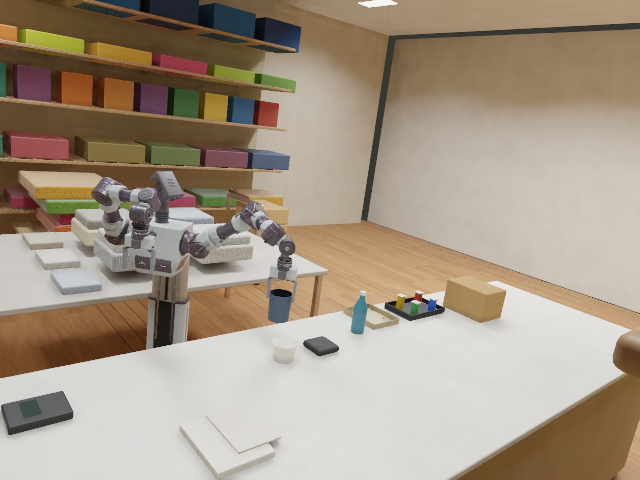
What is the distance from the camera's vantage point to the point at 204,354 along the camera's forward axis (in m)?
2.098

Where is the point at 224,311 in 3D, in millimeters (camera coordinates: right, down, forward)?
(-938, 702, 4856)

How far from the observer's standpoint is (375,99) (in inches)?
371.66

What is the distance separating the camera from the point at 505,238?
26.324 feet

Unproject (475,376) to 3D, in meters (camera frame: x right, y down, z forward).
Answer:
(0.700, 0.615, 2.226)

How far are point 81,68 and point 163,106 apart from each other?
3.395 ft

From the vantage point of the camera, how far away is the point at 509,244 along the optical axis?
26.167ft

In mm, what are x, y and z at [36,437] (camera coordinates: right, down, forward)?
(-848, 591, 1478)

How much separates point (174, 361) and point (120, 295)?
112.0 cm

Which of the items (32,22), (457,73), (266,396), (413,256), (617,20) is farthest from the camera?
(457,73)

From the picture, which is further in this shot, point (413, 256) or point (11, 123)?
point (413, 256)

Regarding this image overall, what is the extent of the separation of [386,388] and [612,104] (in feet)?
21.183

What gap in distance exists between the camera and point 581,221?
7.104 meters

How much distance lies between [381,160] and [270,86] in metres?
3.785

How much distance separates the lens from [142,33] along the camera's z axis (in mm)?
6300

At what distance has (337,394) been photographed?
192.9 centimetres

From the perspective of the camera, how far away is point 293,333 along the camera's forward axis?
2.415 m

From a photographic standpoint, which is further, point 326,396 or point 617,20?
point 617,20

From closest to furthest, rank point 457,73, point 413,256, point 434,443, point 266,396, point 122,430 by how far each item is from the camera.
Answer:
point 122,430
point 434,443
point 266,396
point 413,256
point 457,73

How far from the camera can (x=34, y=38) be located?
16.409 ft

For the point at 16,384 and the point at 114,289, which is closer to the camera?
the point at 16,384

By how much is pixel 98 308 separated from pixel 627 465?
435.4 centimetres

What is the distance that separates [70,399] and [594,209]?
23.442 ft
